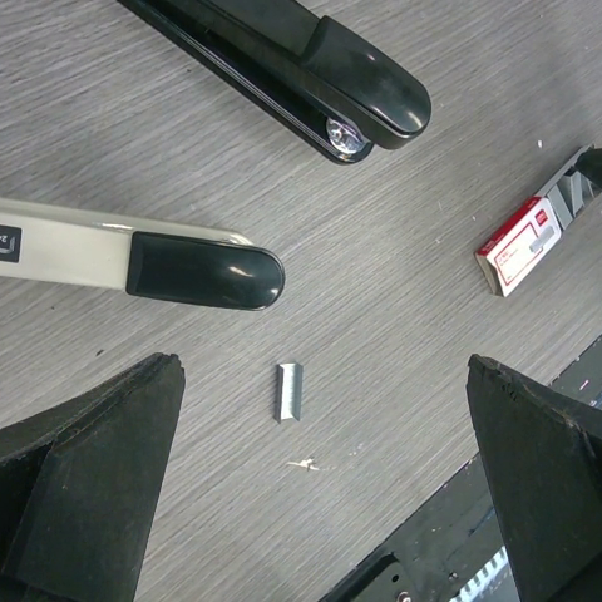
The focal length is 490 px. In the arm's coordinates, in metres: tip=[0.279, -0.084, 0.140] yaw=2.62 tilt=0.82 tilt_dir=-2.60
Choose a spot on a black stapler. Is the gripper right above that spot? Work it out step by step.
Black stapler: at (297, 63)
Going straight down, the gripper lands at: (210, 299)
Offset right in the image ~ 0.024 m
Offset up in the image ~ 0.106 m
Image right, in the arm's axes = (cos(yaw), sin(yaw)) = (cos(2.62), sin(2.62)) = (-0.867, 0.498)
Image up, in the arm's axes = (-sin(yaw), cos(yaw)) = (-0.498, -0.867)
Move = offset right * image right + offset up * image up = 0.024 * (-0.867, 0.498) + 0.106 * (-0.498, -0.867) = (-0.074, -0.080) m
New position = tip + move = (0.279, -0.084) + (-0.074, -0.080) = (0.205, -0.164) m
Distance to move = sqrt((-0.074)**2 + (-0.080)**2) = 0.109 m
Lined up (within 0.02 m)? 0.109 >= 0.02, so no
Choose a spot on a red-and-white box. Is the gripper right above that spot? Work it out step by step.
Red-and-white box: at (528, 235)
Going straight down, the gripper lands at: (210, 299)
Offset right in the image ~ 0.227 m
Offset up in the image ~ 0.030 m
Image right, in the arm's axes = (cos(yaw), sin(yaw)) = (cos(2.62), sin(2.62)) = (-0.867, 0.498)
Image up, in the arm's axes = (-sin(yaw), cos(yaw)) = (-0.498, -0.867)
Move = offset right * image right + offset up * image up = 0.227 * (-0.867, 0.498) + 0.030 * (-0.498, -0.867) = (-0.212, 0.087) m
New position = tip + move = (0.279, -0.084) + (-0.212, 0.087) = (0.067, 0.003) m
Distance to move = sqrt((-0.212)**2 + 0.087**2) = 0.229 m
Lined up (within 0.02 m)? 0.229 >= 0.02, so no
